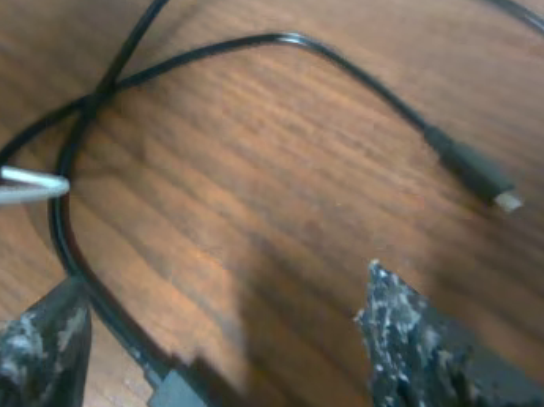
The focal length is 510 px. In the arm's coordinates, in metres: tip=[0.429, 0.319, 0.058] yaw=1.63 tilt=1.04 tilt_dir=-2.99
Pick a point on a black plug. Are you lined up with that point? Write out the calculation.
Black plug: pixel (465, 163)
Where the gripper would land, going straight down: (247, 390)
Offset right in the picture ≈ 0.072 m
Offset up in the picture ≈ 0.064 m
Picture right, in the arm's axes = (cos(yaw), sin(yaw)) = (cos(1.63), sin(1.63)) = (-0.059, 0.998)
Picture up, in the arm's axes = (-sin(yaw), cos(yaw)) = (-0.998, -0.059)
Move = offset right * picture right + offset up * picture up = 0.072 * (-0.059, 0.998) + 0.064 * (-0.998, -0.059) = (-0.068, 0.068) m
Target = tip + move = (0.429, 0.319) + (-0.068, 0.068) = (0.361, 0.387) m
Distance to move = sqrt((-0.068)^2 + 0.068^2) = 0.096 m
Lined up (within 0.02 m)? 0.096 >= 0.02, so no
